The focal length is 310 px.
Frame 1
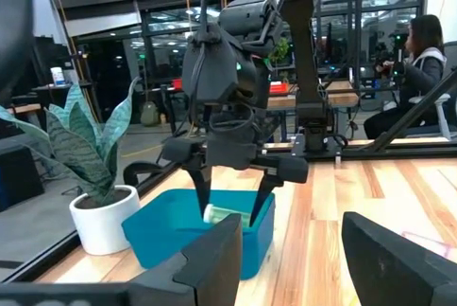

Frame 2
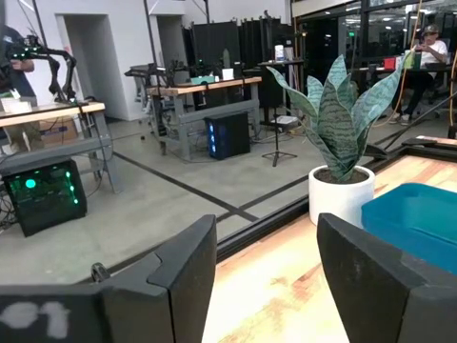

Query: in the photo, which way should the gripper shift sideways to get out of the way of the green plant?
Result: left
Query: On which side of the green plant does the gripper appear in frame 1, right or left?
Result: right
